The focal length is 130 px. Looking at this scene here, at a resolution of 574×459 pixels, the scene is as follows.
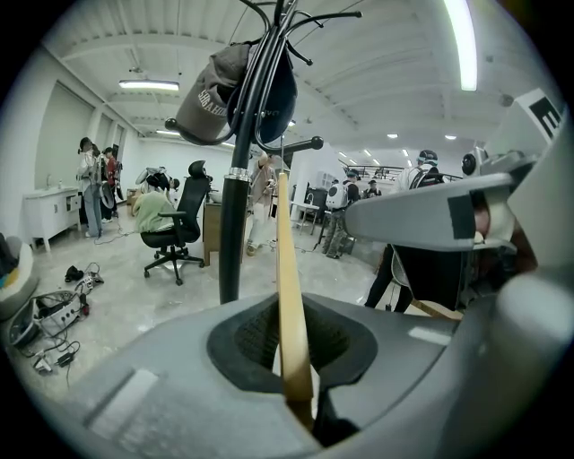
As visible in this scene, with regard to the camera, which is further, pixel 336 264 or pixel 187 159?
pixel 187 159

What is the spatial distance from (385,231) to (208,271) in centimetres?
174.9

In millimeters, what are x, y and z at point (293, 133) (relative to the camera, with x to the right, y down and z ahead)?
(215, -2934, 3683)

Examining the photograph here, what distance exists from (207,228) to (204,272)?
514mm

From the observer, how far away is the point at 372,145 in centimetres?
307.8

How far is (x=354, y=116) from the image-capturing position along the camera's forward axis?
2237 millimetres

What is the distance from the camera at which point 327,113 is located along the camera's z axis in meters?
2.316

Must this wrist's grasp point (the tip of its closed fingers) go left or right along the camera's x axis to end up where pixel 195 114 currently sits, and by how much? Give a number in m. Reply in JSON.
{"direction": "left", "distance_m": 0.201}

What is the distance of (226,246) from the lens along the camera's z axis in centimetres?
26.7

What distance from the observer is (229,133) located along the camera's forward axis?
0.694ft

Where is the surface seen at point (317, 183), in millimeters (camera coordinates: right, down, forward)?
(1115, -1601, 4651)

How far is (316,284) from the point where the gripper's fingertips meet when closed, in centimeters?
171.6

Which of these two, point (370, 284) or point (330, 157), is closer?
point (370, 284)

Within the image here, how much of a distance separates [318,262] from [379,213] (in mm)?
2374

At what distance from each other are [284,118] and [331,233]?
2.522 metres

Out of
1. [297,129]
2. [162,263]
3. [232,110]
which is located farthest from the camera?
[297,129]

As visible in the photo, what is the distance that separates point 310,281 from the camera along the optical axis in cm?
171.0

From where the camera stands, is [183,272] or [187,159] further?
[187,159]

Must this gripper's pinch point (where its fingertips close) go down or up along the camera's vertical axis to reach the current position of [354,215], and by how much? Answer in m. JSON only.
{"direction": "up", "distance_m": 0.062}

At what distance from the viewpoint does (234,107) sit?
8.17 inches

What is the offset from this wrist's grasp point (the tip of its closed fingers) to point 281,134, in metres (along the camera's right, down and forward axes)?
(-0.020, -0.250, 0.141)

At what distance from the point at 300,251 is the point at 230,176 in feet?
8.136

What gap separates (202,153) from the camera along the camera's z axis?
394.6cm

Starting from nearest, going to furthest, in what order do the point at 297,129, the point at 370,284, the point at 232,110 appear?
the point at 232,110 < the point at 370,284 < the point at 297,129

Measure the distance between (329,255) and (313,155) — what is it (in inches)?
132.89

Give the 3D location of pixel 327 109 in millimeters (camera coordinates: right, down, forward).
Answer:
(803, -2319, 2096)

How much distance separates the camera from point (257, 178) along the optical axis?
190.8 centimetres
